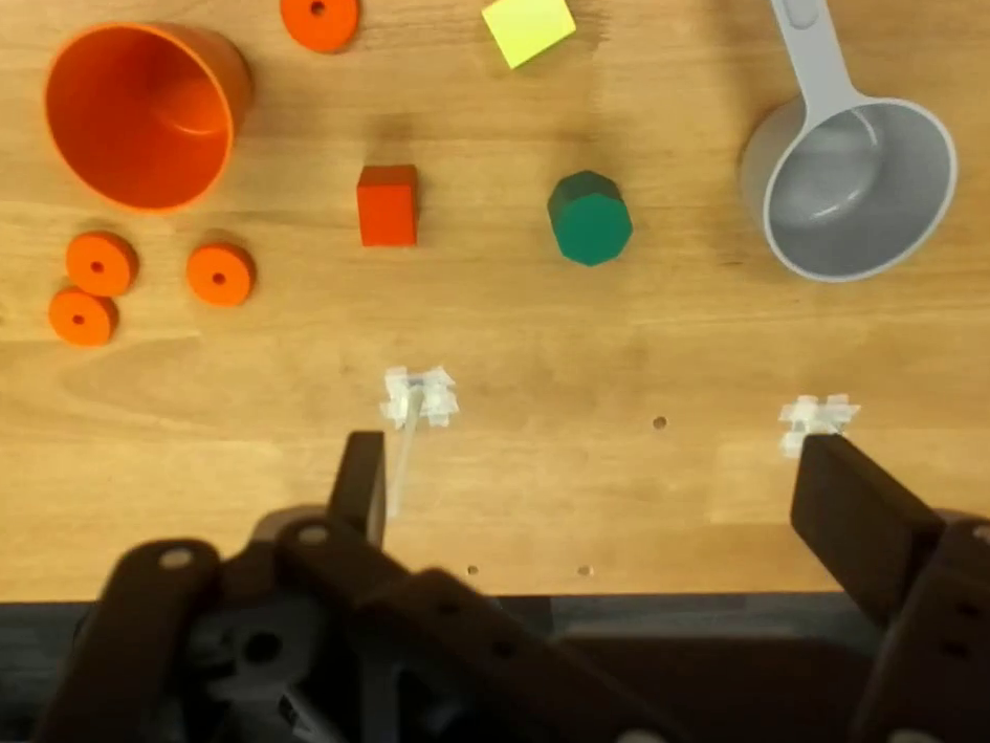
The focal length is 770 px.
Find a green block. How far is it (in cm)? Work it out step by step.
Position in the image: (593, 220)
Endpoints: (574, 173), (604, 262)
Size in pixels = √((604 - 574)² + (262 - 173)²) = 94 px
Physical size ≈ 5.0 cm
Distance from the camera = focal length × physical size / size in pixels = 770 × 5.0 / 94 = 41.0 cm
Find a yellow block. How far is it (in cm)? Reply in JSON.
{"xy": [528, 25], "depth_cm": 34.7}
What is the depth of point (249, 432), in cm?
49.7
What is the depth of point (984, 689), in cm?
7.8
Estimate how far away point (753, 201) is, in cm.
37.8
